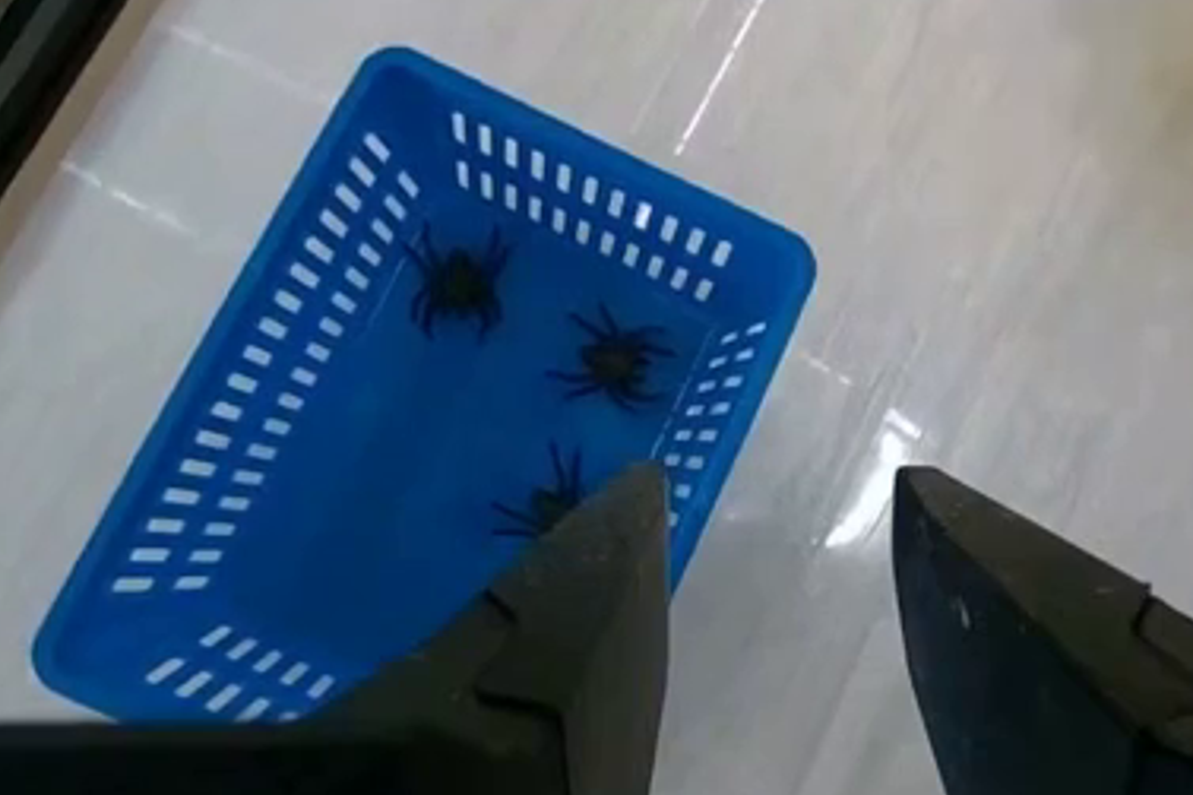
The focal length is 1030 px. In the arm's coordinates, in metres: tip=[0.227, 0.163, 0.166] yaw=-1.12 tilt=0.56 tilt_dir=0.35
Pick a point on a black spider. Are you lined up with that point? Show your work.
Black spider: pixel (463, 273)
Going straight down, the gripper lands at: (708, 525)
Offset right in the image ≈ -0.063 m
Offset up in the image ≈ 0.067 m
Image right, in the arm's axes = (cos(yaw), sin(yaw)) = (cos(-1.12), sin(-1.12)) = (0.436, -0.900)
Image up, in the arm's axes = (-sin(yaw), cos(yaw)) = (0.900, 0.436)
Move = offset right * image right + offset up * image up = -0.063 * (0.436, -0.900) + 0.067 * (0.900, 0.436) = (0.033, 0.086) m
Goal = tip + move = (0.227, 0.163) + (0.033, 0.086) = (0.260, 0.249) m
Distance to move = sqrt(0.033^2 + 0.086^2) = 0.092 m
Lined up (within 0.02 m)? 0.092 >= 0.02, so no
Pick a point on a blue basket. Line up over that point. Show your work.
Blue basket: pixel (292, 546)
Going straight down, the gripper lands at: (708, 525)
Offset right in the image ≈ -0.103 m
Offset up in the image ≈ -0.004 m
Image right, in the arm's axes = (cos(yaw), sin(yaw)) = (cos(-1.12), sin(-1.12)) = (0.436, -0.900)
Image up, in the arm's axes = (-sin(yaw), cos(yaw)) = (0.900, 0.436)
Move = offset right * image right + offset up * image up = -0.103 * (0.436, -0.900) + (-0.004) * (0.900, 0.436) = (-0.049, 0.091) m
Goal = tip + move = (0.227, 0.163) + (-0.049, 0.091) = (0.178, 0.254) m
Distance to move = sqrt((-0.049)^2 + 0.091^2) = 0.103 m
Already lined up (within 0.02 m)? 0.103 >= 0.02, so no
